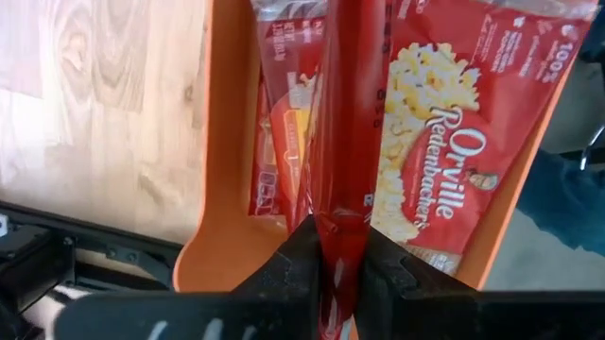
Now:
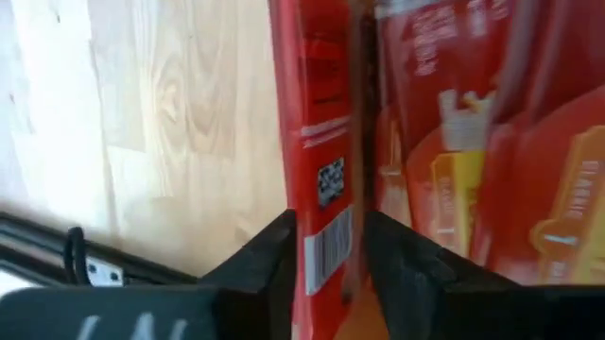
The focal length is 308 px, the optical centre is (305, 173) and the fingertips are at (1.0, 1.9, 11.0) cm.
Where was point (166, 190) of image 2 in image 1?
[65, 138]
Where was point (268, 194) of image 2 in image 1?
[172, 146]
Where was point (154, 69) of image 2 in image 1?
[58, 17]
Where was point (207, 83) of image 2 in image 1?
[117, 42]
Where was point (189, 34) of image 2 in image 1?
out of view
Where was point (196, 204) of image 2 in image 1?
[97, 155]
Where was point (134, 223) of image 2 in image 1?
[22, 171]
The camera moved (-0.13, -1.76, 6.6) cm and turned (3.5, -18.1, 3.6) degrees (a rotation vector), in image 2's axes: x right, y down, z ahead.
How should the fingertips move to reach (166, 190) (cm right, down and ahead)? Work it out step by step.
In image 1: (65, 138)
Lens distortion: small, but the shift is too small to rely on once the turn is undone
Estimated depth ≈ 27.9 cm
Right of the camera = (x − centre x) × depth ÷ focal length = (166 − 305) × 27.9 ÷ 308 = -12.6 cm
Down from the camera = (y − centre y) × depth ÷ focal length = (190 − 173) × 27.9 ÷ 308 = 1.5 cm
Offset = (right, down, depth) − fingertips = (-12.6, 1.5, 27.9) − (1.0, 1.9, 11.0) = (-13.6, -0.4, 16.9) cm
Is that point where the fingertips would close? no
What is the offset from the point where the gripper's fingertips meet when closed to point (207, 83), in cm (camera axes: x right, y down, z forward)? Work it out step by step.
In image 1: (117, 42)
Lens distortion: small, but the shift is too small to rely on once the turn is undone
Estimated depth ≈ 23.3 cm
Right of the camera = (x − centre x) × depth ÷ focal length = (207 − 305) × 23.3 ÷ 308 = -7.4 cm
Down from the camera = (y − centre y) × depth ÷ focal length = (83 − 173) × 23.3 ÷ 308 = -6.8 cm
Offset = (right, down, depth) − fingertips = (-7.4, -6.8, 23.3) − (1.0, 1.9, 11.0) = (-8.4, -8.7, 12.3) cm
Is that point where the fingertips would close? no
